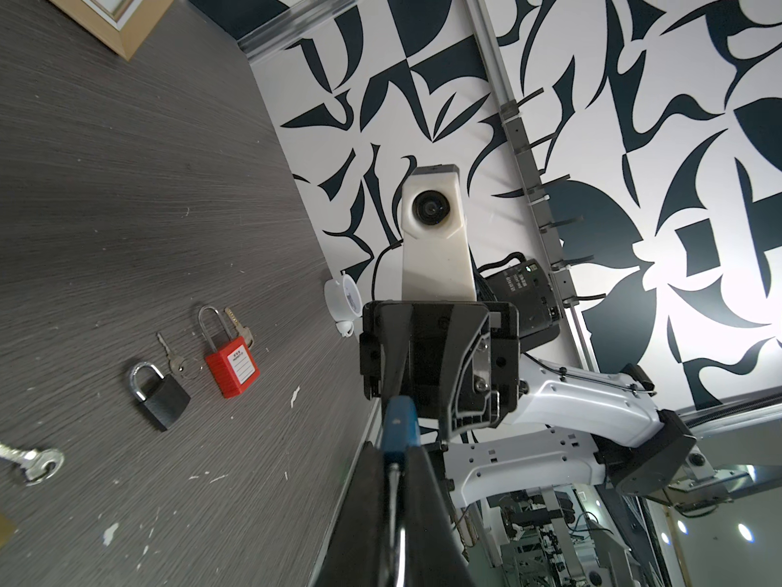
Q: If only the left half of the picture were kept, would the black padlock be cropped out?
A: No
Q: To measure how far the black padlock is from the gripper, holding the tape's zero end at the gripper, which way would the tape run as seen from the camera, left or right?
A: Left
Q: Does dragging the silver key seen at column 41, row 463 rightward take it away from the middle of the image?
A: No
